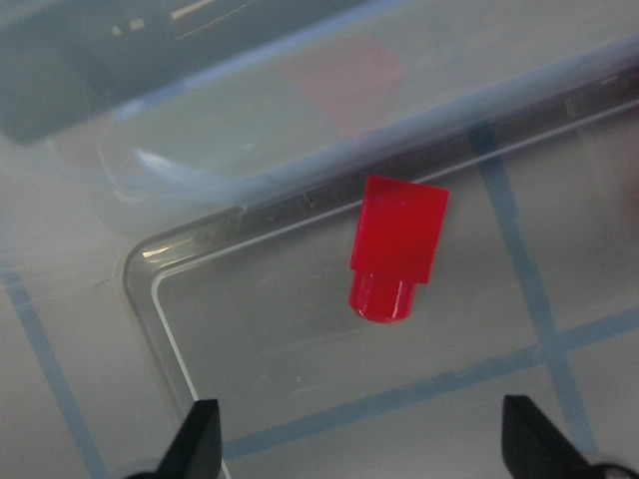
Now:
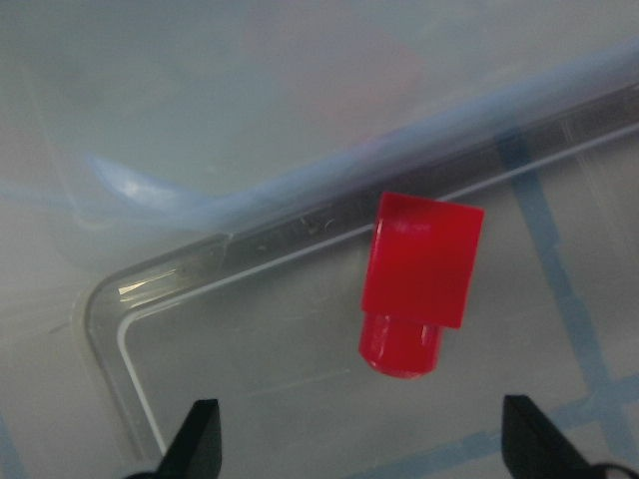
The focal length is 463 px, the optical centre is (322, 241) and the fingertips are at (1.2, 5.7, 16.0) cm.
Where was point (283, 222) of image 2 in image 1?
[288, 197]
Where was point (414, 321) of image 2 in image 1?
[392, 278]
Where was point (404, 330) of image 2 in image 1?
[385, 285]
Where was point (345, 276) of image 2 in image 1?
[340, 243]
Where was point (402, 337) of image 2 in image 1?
[383, 291]
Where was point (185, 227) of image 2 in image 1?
[208, 200]
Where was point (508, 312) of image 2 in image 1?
[473, 273]
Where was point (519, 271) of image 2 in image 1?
[483, 240]
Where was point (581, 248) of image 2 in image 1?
[536, 222]
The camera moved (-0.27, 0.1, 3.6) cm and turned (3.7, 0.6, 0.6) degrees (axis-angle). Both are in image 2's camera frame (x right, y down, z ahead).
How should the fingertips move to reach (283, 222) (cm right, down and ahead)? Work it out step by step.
Same point in image 1: (288, 197)
Lens distortion: small
Without the rotation = (288, 197) rotated by (-3.7, -0.6, -0.6) degrees = (283, 227)
Disparity in y = 227 − 222 = 5 px, too small to triangulate
Estimated depth ≈ 17.7 cm
Right of the camera = (x − centre x) × depth / focal length = (283 − 322) × 17.7 / 463 = -1.5 cm
Down from the camera = (y − centre y) × depth / focal length = (222 − 241) × 17.7 / 463 = -0.7 cm
From the fingertips = (right, down, depth) − fingertips = (-1.5, -0.7, 17.7) − (1.2, 5.7, 16.0) = (-2.7, -6.4, 1.7) cm
Between the fingers? no
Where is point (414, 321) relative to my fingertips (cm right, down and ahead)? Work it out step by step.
Same point in image 1: (392, 278)
Lens distortion: small
Without the rotation = (392, 278) rotated by (-3.7, -0.6, -0.6) degrees = (388, 307)
Disparity in x = 388 − 414 = -26 px
Pixels from centre = 388 − 322 = 66 px
Depth = (focal length × move right − pixels from centre × move ahead) / disparity = (463 × (-0.27) − 66 × 3.6) / (-26) = (-125.01 − 237.6) / (-26) = -362.61 / (-26) = 13.9 cm
Right of the camera = (x − centre x) × depth / focal length = (414 − 322) × 13.9 / 463 = 2.8 cm
Down from the camera = (y − centre y) × depth / focal length = (321 − 241) × 13.9 / 463 = 2.4 cm
From the fingertips = (right, down, depth) − fingertips = (2.8, 2.4, 13.9) − (1.2, 5.7, 16.0) = (1.6, -3.3, -2.1) cm
Between the fingers? no
